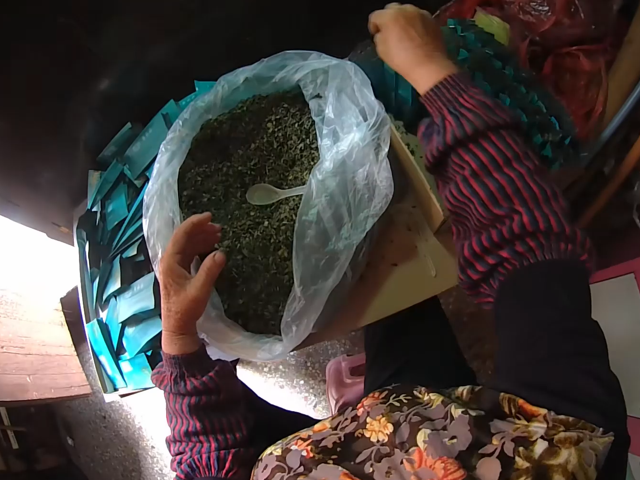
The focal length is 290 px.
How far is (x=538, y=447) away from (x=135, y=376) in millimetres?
543

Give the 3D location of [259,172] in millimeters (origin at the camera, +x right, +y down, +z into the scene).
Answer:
(-97, -106, 450)

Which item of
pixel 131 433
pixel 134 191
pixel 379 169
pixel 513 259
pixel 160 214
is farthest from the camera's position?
pixel 131 433

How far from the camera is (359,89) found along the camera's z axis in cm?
29.7

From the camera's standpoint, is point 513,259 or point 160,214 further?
point 160,214

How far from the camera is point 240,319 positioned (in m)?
0.364

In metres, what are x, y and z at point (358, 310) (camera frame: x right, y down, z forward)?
(0.052, 0.097, 0.392)

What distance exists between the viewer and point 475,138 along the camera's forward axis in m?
0.222

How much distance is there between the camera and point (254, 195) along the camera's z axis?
444mm

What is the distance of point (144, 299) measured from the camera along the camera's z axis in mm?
365

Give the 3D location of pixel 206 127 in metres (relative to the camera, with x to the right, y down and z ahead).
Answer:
(-0.188, -0.183, 0.432)

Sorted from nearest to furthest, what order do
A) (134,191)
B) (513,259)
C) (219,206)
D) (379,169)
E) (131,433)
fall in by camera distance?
1. (513,259)
2. (379,169)
3. (219,206)
4. (134,191)
5. (131,433)

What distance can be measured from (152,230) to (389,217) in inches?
13.73

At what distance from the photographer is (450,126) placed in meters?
0.236

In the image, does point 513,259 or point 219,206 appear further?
point 219,206

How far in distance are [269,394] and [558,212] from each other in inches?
38.19

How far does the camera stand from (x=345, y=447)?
217mm

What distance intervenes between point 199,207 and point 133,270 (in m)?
0.152

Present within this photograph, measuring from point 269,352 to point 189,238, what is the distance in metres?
0.165

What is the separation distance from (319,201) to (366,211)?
59 mm

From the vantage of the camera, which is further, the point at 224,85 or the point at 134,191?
the point at 134,191

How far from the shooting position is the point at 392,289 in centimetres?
40.0

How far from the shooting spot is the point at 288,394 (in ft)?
2.913
